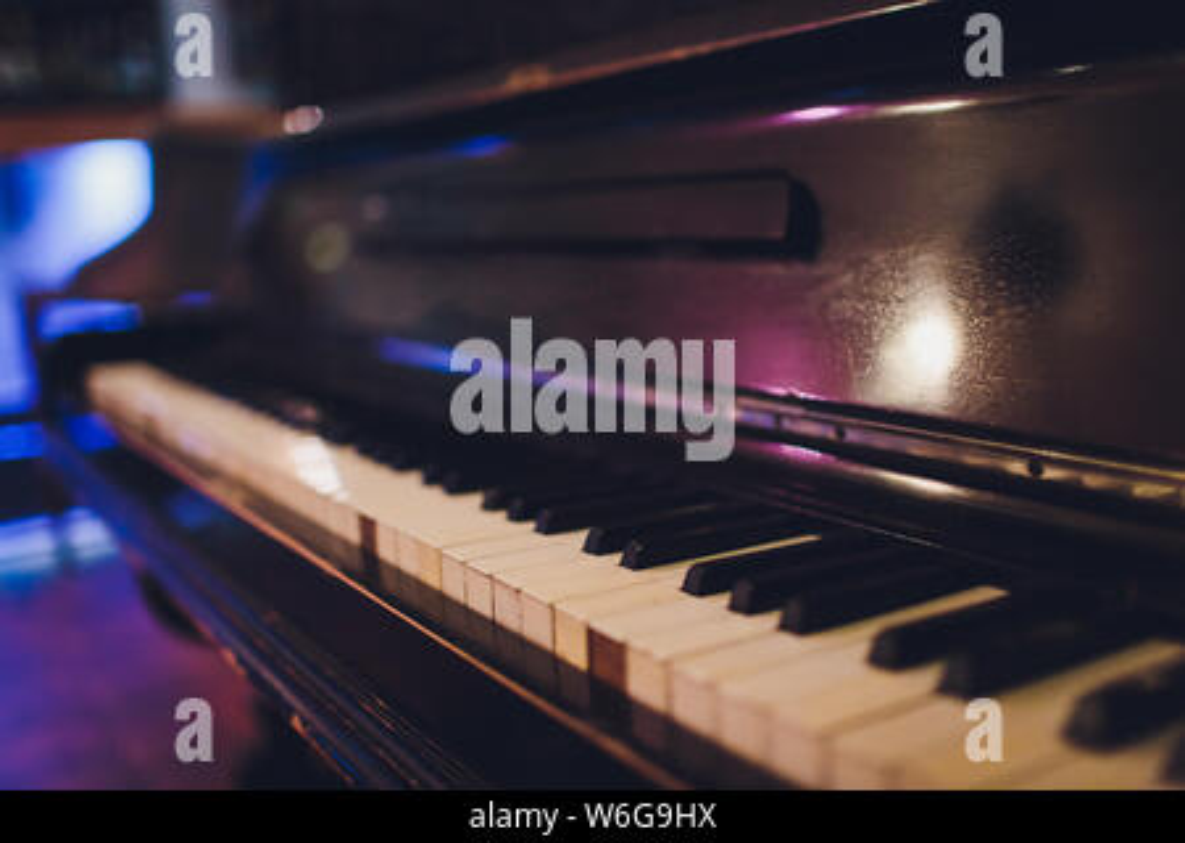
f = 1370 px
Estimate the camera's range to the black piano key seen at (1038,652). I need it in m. 0.475m.
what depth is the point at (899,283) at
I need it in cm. 60.3cm.
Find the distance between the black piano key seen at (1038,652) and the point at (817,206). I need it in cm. 25.2cm.
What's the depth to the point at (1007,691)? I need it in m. 0.463m.
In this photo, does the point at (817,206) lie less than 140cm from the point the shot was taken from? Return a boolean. True
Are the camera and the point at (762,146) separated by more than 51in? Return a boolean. False
